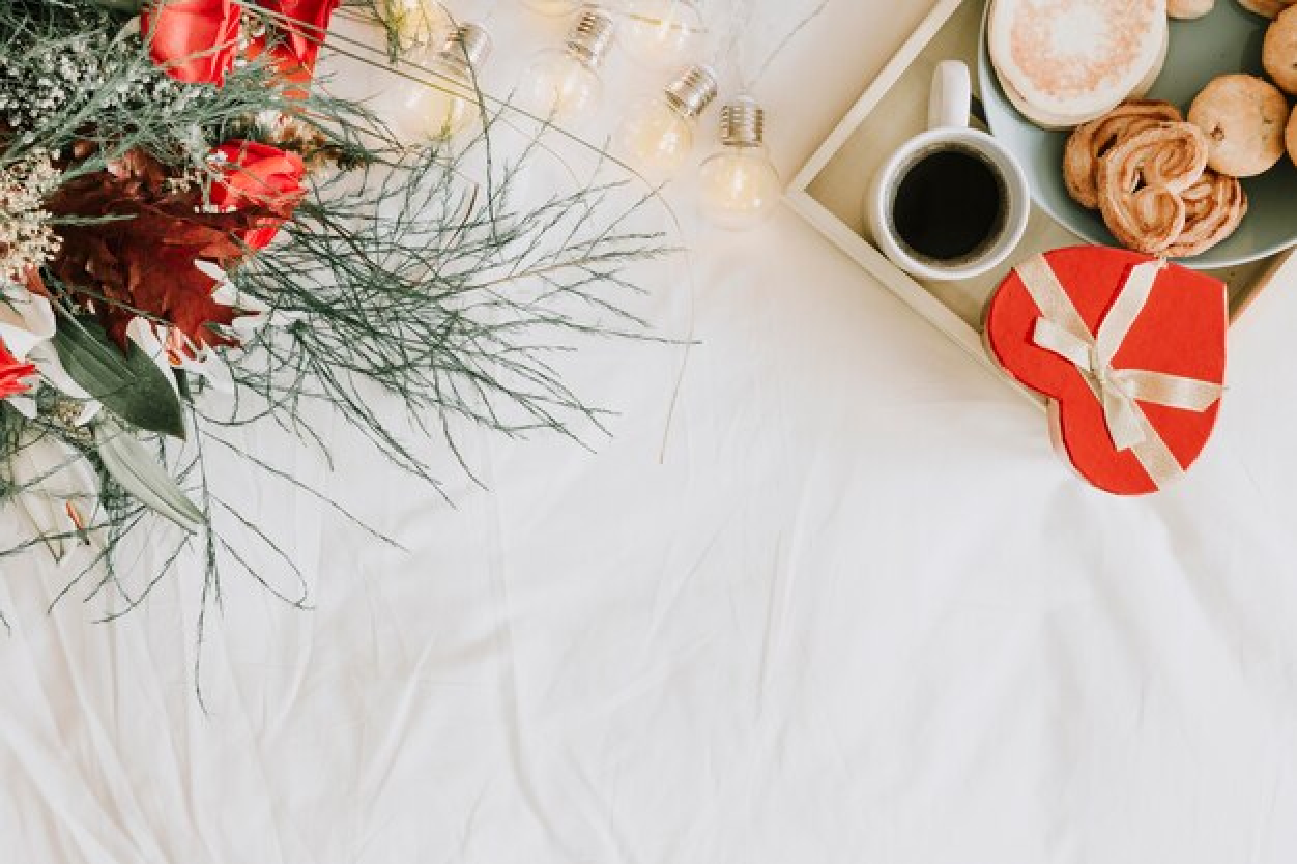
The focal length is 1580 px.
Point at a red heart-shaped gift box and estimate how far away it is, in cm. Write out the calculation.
Location: (1142, 353)
Endpoints: (1043, 257), (1192, 463)
Apparent size = √((1192 − 1043)² + (463 − 257)²) = 254 px
Actual size ≈ 13.1 cm
Depth = focal length × actual size / apparent size = 1580 × 13.1 / 254 = 81.5 cm
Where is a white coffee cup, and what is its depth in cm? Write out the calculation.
Location: (939, 141)
Endpoints: (945, 278), (956, 61)
Apparent size = √((956 − 945)² + (278 − 61)²) = 217 px
Actual size ≈ 11.2 cm
Depth = focal length × actual size / apparent size = 1580 × 11.2 / 217 = 81.5 cm
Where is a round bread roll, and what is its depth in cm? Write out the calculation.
Location: (1242, 123)
Endpoints: (1225, 75), (1258, 173)
Apparent size = √((1258 − 1225)² + (173 − 75)²) = 103 px
Actual size ≈ 5.4 cm
Depth = focal length × actual size / apparent size = 1580 × 5.4 / 103 = 82.8 cm
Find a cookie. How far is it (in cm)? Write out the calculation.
Location: (1150, 185)
Endpoints: (1123, 245), (1179, 123)
Apparent size = √((1179 − 1123)² + (245 − 123)²) = 134 px
Actual size ≈ 7.0 cm
Depth = focal length × actual size / apparent size = 1580 × 7.0 / 134 = 82.5 cm
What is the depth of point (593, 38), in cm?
85.8
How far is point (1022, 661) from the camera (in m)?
0.918
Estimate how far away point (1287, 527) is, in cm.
91.5
